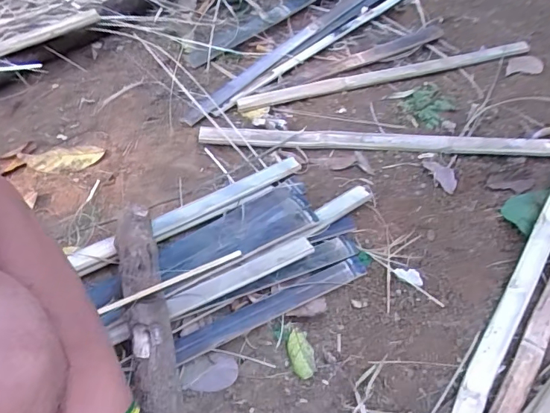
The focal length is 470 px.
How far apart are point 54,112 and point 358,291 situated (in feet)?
1.938

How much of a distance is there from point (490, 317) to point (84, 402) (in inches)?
20.69

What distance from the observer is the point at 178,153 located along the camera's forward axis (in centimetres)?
77.6

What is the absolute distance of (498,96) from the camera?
89.6 centimetres

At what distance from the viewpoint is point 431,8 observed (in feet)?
3.442

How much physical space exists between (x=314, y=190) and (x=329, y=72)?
11.10 inches

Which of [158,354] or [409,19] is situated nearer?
[158,354]

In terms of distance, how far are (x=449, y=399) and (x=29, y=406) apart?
51.2cm

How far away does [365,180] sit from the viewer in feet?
2.474

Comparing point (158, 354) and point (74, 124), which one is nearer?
point (158, 354)

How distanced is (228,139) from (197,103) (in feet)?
0.329

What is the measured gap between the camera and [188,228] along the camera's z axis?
2.241 ft

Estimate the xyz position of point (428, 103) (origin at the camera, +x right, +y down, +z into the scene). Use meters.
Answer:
(0.285, -0.191, 0.872)

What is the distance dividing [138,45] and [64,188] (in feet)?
1.050

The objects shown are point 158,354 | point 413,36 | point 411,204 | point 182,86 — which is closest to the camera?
point 158,354

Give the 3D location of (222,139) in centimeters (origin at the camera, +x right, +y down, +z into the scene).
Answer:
(-8.7, -11.2, 77.9)

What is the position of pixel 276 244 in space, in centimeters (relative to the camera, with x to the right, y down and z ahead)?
(0.3, 5.3, 64.9)

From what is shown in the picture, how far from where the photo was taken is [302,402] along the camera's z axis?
1.850ft

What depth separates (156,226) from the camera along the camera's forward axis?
2.223ft

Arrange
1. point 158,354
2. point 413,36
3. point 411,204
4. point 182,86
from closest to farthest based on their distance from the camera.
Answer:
point 158,354, point 411,204, point 182,86, point 413,36

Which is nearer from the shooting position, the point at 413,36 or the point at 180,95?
the point at 180,95

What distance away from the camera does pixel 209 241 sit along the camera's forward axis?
668 millimetres

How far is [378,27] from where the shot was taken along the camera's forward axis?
3.281 ft
